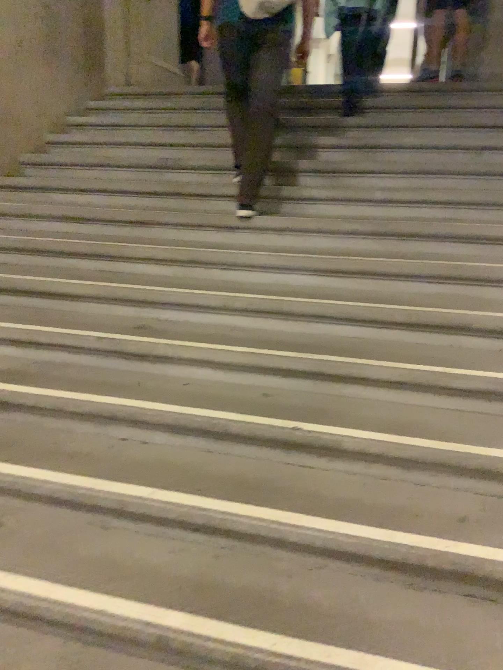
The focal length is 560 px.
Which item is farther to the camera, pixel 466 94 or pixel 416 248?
pixel 466 94

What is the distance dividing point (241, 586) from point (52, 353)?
55.3 inches

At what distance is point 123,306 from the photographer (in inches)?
109

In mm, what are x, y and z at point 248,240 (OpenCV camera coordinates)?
(-8, -467, 2982)

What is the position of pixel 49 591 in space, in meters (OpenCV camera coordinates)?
(-0.57, 0.75, 1.57)

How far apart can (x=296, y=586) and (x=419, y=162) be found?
9.02 ft

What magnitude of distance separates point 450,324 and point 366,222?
89cm

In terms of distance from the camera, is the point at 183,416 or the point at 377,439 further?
the point at 183,416

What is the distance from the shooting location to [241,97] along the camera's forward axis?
2941 millimetres

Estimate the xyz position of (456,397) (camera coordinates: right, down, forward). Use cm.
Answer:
(77, 26, 208)

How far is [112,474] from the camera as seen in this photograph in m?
1.94

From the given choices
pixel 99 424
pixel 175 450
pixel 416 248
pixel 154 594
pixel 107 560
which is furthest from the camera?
pixel 416 248

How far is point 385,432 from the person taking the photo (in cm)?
202

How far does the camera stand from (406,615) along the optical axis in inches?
59.9

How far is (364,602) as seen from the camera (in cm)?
156

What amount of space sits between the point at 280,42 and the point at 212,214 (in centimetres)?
99

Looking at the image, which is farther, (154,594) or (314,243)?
(314,243)

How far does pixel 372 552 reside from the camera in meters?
1.62

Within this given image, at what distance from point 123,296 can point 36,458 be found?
1.03 meters

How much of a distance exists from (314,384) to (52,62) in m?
3.50

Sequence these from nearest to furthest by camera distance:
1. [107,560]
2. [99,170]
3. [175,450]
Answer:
[107,560]
[175,450]
[99,170]

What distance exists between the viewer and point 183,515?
1783 mm

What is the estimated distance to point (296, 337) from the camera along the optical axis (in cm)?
241
